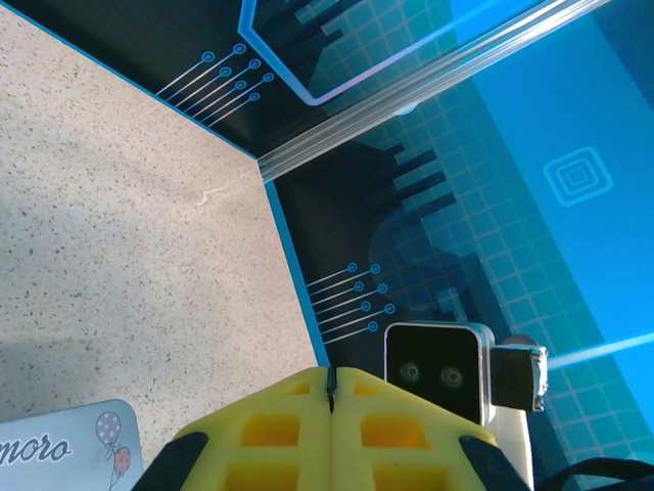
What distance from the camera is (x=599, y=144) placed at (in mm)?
591

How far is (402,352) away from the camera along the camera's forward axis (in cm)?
17.0

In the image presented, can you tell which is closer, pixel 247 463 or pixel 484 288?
pixel 247 463

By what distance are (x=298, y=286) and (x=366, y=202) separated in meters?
0.197

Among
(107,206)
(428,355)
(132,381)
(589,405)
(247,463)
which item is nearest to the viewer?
(247,463)

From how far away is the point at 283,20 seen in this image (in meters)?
0.515

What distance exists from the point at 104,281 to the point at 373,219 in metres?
0.472

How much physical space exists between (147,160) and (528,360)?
1.476 ft

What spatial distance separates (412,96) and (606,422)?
58.0cm

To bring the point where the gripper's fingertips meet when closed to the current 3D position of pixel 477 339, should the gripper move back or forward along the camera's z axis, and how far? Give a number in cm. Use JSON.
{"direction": "forward", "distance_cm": 6.3}

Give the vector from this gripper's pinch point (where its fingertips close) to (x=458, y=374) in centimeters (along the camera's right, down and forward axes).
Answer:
(5.1, 1.7, 6.4)

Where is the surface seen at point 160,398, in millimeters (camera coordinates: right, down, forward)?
(-148, 136, 351)

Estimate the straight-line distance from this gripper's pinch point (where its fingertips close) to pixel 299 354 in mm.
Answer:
535

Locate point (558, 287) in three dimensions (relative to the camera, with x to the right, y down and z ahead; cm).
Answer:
(34.5, 6.4, 58.7)

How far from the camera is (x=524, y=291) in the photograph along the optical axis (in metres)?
0.605

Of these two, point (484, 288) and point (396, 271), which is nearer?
point (484, 288)

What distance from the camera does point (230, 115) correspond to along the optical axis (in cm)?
64.9

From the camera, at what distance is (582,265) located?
0.578 metres

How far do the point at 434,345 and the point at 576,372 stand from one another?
0.526 m

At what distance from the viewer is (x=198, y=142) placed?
0.590m

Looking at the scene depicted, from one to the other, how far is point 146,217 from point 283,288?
0.271m

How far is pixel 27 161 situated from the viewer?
325mm

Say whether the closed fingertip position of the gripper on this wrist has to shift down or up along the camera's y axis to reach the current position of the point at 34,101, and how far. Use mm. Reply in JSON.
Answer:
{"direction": "up", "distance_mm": 163}

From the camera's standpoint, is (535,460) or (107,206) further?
(535,460)

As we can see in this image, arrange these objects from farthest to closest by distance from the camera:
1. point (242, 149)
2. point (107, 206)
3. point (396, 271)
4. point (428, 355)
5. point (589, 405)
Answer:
point (242, 149), point (396, 271), point (589, 405), point (107, 206), point (428, 355)

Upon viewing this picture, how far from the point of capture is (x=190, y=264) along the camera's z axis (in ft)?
1.514

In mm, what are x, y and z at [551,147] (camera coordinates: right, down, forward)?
(351, -152, 617)
